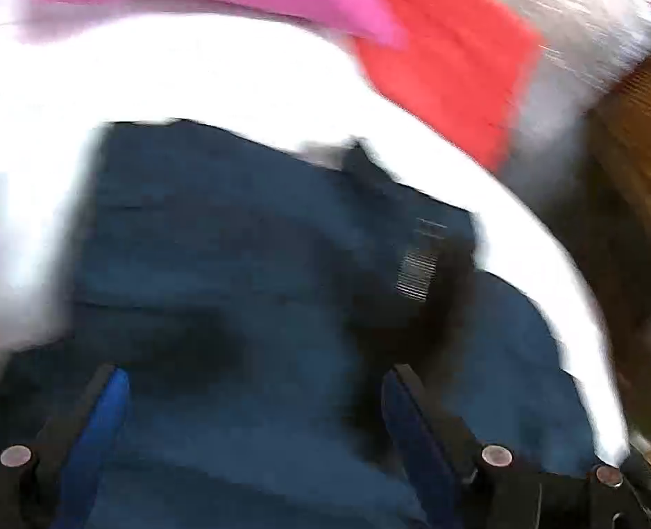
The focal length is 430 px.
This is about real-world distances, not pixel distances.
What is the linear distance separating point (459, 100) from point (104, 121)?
63.9 cm

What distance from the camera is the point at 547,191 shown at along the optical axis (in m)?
1.117

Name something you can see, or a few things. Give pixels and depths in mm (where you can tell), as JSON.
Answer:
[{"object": "red cloth", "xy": [454, 47], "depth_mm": 713}, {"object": "dark navy zip jacket", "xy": [252, 311]}]

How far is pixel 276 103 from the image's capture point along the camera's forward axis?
0.430m

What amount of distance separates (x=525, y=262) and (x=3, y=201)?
0.682m

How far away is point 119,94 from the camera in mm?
330

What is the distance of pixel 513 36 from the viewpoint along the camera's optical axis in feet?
2.485

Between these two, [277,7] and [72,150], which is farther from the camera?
[277,7]

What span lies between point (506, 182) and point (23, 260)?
1.171 meters

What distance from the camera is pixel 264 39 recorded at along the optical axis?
1.353 feet

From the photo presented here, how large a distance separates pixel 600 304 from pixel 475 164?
2.022ft

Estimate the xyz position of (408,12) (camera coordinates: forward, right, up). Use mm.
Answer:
(680, 171, 456)

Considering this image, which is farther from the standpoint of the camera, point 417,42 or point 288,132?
point 417,42

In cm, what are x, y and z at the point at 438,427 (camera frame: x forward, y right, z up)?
(8.9, 2.6, -3.6)

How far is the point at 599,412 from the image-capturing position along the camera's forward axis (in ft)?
1.844

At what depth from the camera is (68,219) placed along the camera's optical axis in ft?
0.753

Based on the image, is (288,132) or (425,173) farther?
(425,173)

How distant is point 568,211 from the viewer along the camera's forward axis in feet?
3.818
